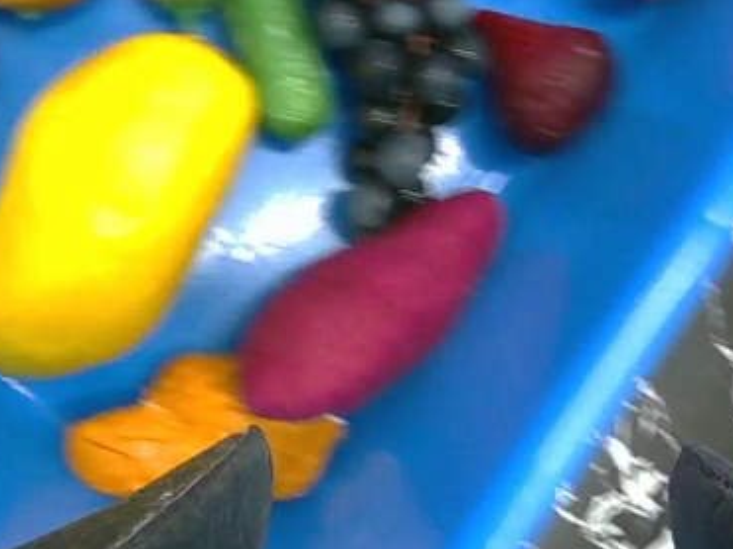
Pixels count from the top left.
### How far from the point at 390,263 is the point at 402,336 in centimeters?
2.4

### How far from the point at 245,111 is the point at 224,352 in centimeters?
8.7

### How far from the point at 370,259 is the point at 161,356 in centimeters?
8.6

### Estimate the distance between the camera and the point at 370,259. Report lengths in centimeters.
28.5

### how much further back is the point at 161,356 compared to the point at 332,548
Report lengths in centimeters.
4.7

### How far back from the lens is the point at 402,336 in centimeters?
28.1

